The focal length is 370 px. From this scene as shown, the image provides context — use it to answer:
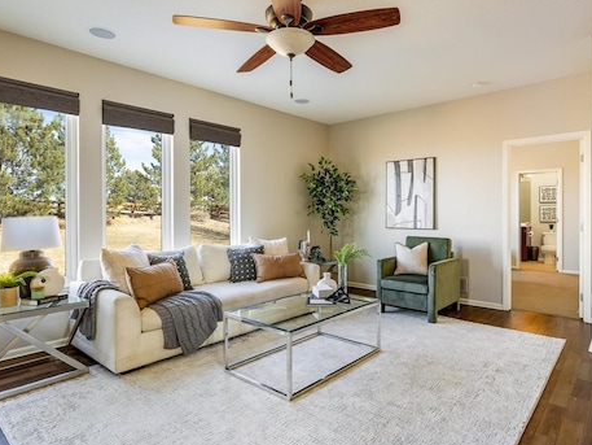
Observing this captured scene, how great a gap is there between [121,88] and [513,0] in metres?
3.73

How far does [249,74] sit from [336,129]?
2460mm

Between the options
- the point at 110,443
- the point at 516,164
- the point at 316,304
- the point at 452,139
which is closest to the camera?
the point at 110,443

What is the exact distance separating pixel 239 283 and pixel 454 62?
10.6 ft

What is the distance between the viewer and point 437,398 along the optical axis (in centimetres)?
237

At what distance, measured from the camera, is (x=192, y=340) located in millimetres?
3274

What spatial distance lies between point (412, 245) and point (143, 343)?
3366mm

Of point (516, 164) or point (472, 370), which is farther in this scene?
point (516, 164)

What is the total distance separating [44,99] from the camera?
3.56 m

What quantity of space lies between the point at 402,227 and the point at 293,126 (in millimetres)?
2301

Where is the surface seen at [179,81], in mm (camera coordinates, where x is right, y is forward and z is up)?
(-1334, 4435, 1659)

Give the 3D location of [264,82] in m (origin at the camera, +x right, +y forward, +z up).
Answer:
(-0.34, 4.32, 1.64)

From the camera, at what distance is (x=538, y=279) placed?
244 inches

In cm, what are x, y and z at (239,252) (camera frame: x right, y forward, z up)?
(-64, 446, -34)

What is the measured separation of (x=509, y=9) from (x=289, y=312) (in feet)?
9.47

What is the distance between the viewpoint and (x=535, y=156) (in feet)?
22.9

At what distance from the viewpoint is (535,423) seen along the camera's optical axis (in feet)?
6.77

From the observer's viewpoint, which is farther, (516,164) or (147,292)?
(516,164)

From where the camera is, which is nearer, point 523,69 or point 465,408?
point 465,408

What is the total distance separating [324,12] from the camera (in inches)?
107

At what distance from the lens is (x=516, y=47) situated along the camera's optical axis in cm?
312

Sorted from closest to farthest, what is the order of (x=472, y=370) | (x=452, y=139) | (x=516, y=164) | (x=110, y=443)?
1. (x=110, y=443)
2. (x=472, y=370)
3. (x=452, y=139)
4. (x=516, y=164)

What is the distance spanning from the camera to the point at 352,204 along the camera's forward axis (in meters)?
6.01
